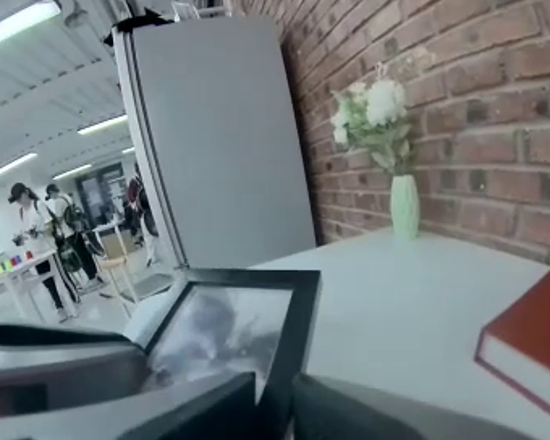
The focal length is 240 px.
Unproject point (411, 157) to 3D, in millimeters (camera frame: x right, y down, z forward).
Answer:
(291, -141, 484)

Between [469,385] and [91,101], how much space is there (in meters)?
4.298

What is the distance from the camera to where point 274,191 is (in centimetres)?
84.8

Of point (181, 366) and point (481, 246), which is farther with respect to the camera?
point (481, 246)

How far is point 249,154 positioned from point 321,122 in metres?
0.266

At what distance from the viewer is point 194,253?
79.5 cm

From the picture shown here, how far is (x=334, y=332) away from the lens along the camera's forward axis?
237 millimetres

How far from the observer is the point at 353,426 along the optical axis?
60 mm

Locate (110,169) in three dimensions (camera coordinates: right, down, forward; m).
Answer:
(-2.604, -0.881, 3.507)

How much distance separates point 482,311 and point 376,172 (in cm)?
46.6

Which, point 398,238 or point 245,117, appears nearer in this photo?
point 398,238

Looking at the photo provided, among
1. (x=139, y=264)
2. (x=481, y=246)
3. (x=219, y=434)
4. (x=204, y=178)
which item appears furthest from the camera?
(x=139, y=264)

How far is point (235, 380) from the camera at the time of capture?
89 millimetres

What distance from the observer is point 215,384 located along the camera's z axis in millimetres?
85

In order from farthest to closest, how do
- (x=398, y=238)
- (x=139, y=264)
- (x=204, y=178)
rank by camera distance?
(x=139, y=264)
(x=204, y=178)
(x=398, y=238)

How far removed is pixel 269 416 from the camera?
0.304 ft

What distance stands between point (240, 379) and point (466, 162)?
474 millimetres

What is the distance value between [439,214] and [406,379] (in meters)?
0.391

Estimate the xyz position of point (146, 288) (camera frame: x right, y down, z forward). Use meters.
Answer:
(-0.792, 0.403, 1.350)

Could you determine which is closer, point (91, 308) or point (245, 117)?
point (245, 117)

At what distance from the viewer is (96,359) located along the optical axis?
79 millimetres

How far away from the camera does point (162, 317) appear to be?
0.148m

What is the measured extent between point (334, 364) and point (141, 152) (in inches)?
30.67
